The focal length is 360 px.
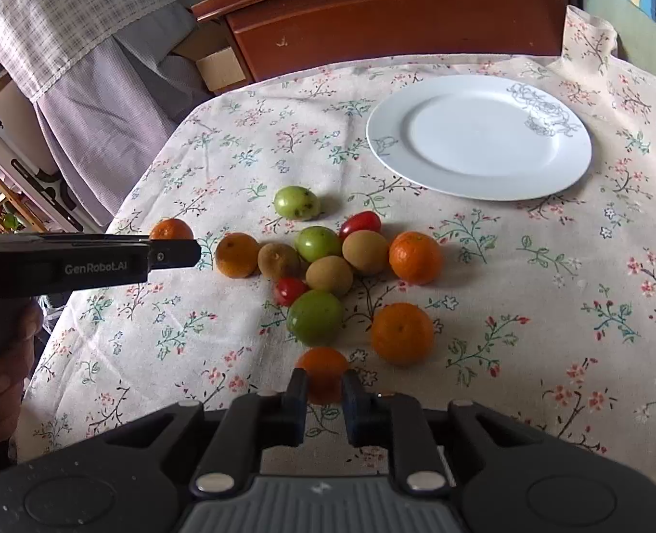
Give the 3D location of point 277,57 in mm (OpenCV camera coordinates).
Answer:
(-66, -283, 421)

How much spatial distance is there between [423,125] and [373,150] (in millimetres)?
67

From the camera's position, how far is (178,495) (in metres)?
0.048

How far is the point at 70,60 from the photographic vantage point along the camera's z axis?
0.440 m

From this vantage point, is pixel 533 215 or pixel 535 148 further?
pixel 535 148

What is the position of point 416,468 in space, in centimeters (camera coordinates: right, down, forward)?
(1.7, 3.8, 5.9)

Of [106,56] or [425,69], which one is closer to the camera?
[425,69]

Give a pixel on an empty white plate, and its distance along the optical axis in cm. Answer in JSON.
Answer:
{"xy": [479, 137], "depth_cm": 28.2}

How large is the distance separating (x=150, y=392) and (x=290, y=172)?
22.3cm

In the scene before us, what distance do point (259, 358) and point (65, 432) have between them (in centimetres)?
19.2

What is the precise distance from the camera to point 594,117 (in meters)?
0.268

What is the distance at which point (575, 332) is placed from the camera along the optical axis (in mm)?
163

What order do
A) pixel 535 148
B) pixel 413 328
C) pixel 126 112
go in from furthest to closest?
pixel 126 112 > pixel 535 148 > pixel 413 328

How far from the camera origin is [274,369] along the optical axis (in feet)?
0.671

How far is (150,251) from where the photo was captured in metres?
0.157

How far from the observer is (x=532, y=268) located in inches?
7.68

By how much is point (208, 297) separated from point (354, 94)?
288 millimetres

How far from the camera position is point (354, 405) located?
0.097 m
